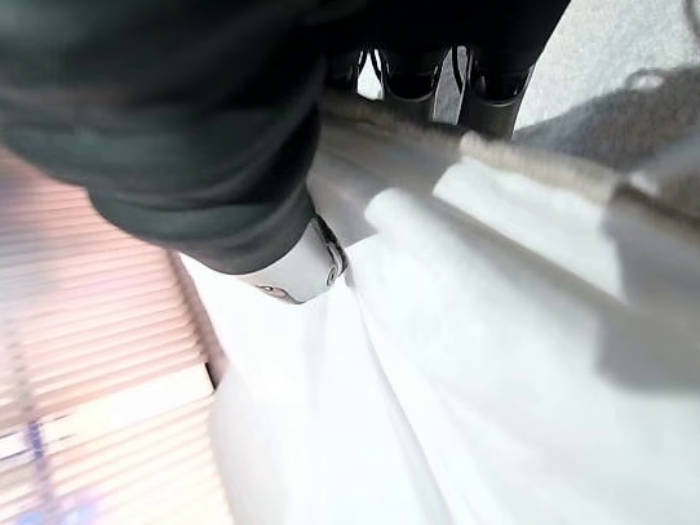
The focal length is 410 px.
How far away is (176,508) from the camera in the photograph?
1.032 m

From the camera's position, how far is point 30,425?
3.311 feet

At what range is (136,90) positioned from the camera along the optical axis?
8.5cm

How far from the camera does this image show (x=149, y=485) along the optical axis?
1.039 meters

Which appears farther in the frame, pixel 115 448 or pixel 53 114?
pixel 115 448

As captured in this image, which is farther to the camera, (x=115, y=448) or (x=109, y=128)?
(x=115, y=448)

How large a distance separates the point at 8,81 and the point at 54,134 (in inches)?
0.66

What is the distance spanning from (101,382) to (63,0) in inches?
50.90

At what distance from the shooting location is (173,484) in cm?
106.3

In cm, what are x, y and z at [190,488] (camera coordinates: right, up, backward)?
(-43.3, -61.4, -107.2)

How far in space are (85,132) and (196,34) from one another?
0.043 meters

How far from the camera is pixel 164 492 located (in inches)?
41.11

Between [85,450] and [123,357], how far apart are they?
0.835 ft

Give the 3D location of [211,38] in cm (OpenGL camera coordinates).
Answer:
(-2.4, 3.8, -7.2)

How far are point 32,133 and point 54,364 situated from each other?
1265 millimetres

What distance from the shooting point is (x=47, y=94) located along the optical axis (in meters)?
0.083

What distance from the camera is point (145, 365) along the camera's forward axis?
1.183 meters

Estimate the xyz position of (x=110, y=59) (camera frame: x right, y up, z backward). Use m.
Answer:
(-0.044, 0.037, -0.078)

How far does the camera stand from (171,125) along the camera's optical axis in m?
0.094
